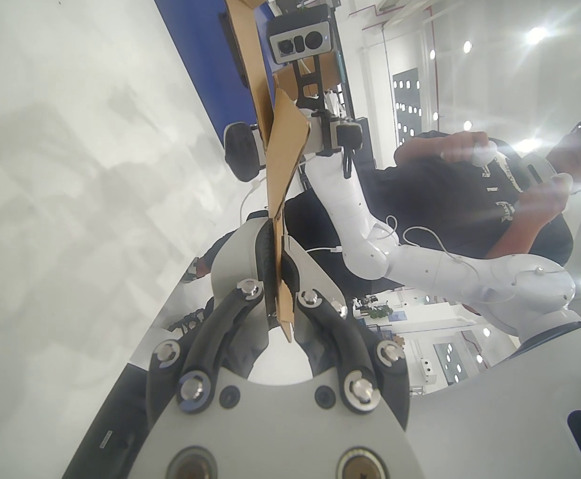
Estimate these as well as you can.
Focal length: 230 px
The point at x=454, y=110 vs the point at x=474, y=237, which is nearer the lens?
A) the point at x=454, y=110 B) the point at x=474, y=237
B)

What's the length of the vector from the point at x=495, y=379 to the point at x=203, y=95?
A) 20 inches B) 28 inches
B)

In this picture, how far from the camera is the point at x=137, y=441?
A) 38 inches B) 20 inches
B)

